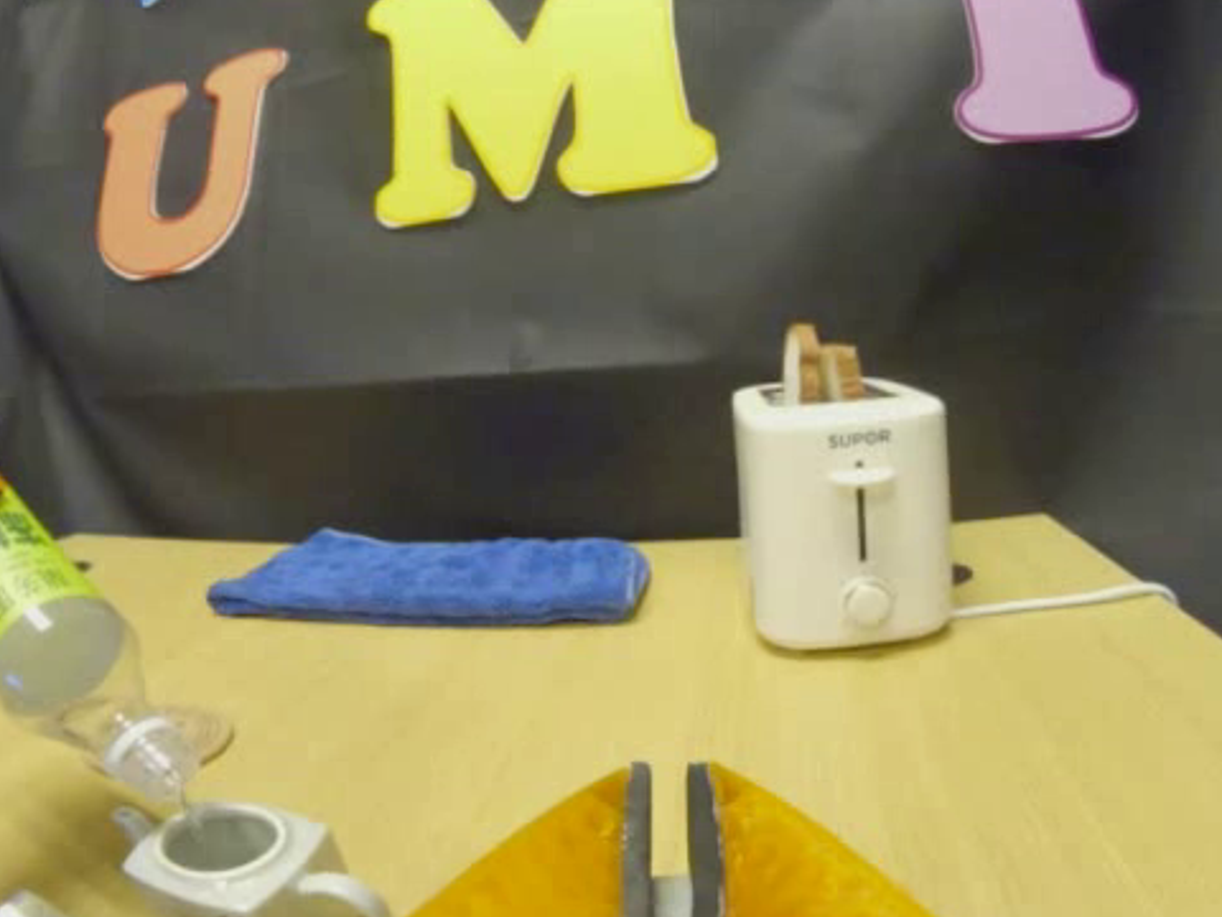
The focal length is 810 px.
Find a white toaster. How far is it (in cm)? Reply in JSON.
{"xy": [849, 569], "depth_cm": 45.5}
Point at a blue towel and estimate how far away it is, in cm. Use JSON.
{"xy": [385, 582], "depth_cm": 59.0}
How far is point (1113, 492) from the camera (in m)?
0.641
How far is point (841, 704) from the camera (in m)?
0.399
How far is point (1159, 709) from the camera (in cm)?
32.8
